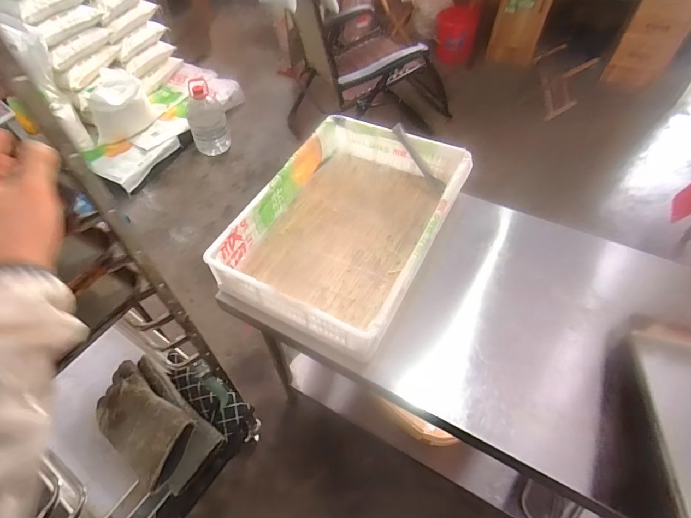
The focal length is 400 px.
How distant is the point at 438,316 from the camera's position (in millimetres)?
1261

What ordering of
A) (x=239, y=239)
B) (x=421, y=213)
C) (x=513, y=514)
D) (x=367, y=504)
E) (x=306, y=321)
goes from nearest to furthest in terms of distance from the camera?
1. (x=306, y=321)
2. (x=239, y=239)
3. (x=421, y=213)
4. (x=513, y=514)
5. (x=367, y=504)

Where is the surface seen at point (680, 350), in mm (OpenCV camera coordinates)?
(742, 204, 948)

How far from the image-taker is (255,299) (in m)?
0.875

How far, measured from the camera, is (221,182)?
2362 mm

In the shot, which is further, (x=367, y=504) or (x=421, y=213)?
(x=367, y=504)

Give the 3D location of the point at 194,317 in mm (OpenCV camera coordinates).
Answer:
(-755, 294, 1953)

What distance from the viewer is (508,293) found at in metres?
1.019

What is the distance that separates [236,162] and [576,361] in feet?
7.097

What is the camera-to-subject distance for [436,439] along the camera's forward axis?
109.9cm

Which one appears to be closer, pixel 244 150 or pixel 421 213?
pixel 421 213

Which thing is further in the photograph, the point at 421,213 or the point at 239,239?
the point at 421,213

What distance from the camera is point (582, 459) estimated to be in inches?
33.07

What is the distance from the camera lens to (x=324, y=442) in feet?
4.953

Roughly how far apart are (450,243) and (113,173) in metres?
2.067

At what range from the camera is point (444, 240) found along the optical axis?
1132 mm

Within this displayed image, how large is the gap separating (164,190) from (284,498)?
180.8 centimetres

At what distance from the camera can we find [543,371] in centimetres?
94.8

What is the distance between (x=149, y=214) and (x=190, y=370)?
5.279 ft

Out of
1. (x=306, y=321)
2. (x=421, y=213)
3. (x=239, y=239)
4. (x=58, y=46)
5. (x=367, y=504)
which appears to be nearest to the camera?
(x=306, y=321)

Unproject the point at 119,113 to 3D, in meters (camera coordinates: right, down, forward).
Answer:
(-1.328, -0.858, 2.271)

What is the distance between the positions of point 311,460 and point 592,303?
1.093m

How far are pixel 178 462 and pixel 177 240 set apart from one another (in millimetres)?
1463
